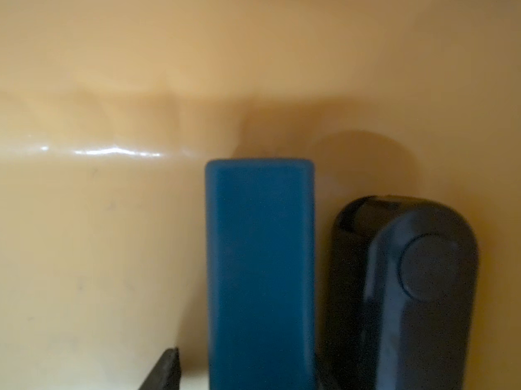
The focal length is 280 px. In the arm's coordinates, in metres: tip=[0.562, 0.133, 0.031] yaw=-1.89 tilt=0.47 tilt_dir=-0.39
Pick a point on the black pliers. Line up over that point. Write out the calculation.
Black pliers: at (419, 302)
Going straight down, the gripper lands at: (241, 364)
Offset right in the image ≈ 0.043 m
Offset up in the image ≈ 0.028 m
Image right, in the arm's axes = (cos(yaw), sin(yaw)) = (cos(-1.89), sin(-1.89)) = (-0.314, -0.949)
Image up, in the arm's axes = (-sin(yaw), cos(yaw)) = (0.949, -0.314)
Move = offset right × image right + offset up × image up = 0.043 × (-0.314, -0.949) + 0.028 × (0.949, -0.314) = (0.013, -0.050) m
Target = tip + move = (0.562, 0.133) + (0.013, -0.050) = (0.575, 0.083) m
Length of the move = √(0.013² + (-0.050)²) = 0.052 m
Lined up before moving (within 0.02 m)? 0.052 ≥ 0.02, so no
